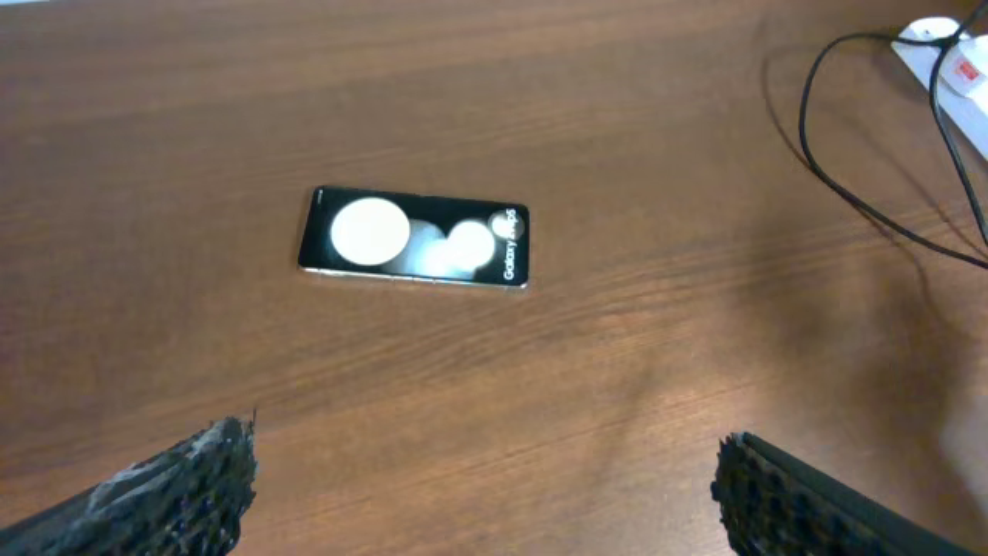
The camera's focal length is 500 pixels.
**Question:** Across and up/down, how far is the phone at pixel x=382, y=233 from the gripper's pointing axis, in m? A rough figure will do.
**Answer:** 0.08 m to the left, 0.06 m down

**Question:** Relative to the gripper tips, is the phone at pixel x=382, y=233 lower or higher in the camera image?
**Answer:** higher

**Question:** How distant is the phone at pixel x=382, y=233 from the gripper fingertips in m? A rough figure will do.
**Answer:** 0.29 m

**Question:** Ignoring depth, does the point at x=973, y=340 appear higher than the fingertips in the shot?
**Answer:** yes

